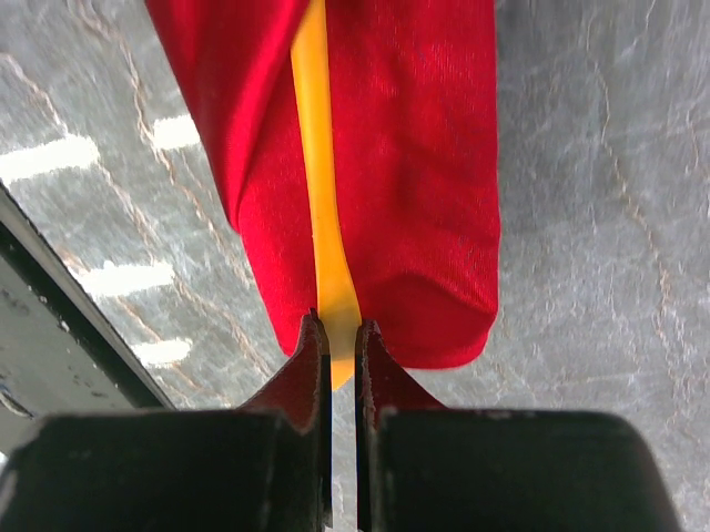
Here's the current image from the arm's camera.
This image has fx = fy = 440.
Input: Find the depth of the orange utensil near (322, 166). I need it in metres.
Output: 0.112 metres
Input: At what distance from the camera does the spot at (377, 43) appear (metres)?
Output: 0.118 metres
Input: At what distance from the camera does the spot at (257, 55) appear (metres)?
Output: 0.109 metres
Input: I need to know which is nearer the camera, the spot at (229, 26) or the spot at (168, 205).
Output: the spot at (229, 26)
